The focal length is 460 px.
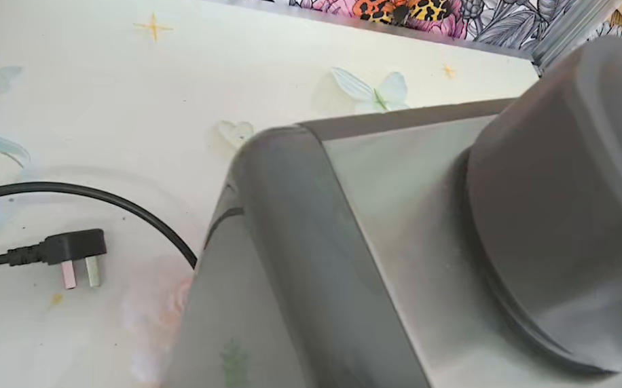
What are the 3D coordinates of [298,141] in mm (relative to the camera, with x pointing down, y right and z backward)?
(-13, -3, -122)

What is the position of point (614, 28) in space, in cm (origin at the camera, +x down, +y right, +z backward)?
(-25.4, 49.2, -67.4)

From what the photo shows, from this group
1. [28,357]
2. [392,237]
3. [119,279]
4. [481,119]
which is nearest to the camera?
[392,237]

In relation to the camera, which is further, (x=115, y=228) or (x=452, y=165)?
(x=115, y=228)

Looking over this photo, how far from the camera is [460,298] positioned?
0.363 feet

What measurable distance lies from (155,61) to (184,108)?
57 millimetres

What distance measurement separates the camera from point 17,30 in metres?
0.444

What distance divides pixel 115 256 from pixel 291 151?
0.290m

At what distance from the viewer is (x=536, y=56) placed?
2.552 feet

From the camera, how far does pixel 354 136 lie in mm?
127

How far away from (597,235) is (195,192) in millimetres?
368

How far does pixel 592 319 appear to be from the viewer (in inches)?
3.70

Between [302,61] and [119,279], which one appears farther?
[302,61]

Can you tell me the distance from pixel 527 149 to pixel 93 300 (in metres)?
0.329

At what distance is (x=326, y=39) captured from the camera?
583mm

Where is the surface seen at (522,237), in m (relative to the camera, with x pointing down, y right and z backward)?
(0.009, 0.049, -0.099)

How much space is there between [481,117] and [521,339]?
0.070m

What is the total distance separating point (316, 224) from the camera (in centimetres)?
11.2

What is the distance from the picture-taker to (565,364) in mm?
110

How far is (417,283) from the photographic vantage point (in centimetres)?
10.9

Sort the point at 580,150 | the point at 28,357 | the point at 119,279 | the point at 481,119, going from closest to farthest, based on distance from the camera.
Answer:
the point at 580,150, the point at 481,119, the point at 28,357, the point at 119,279

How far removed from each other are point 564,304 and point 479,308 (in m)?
0.021

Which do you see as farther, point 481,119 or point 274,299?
point 481,119
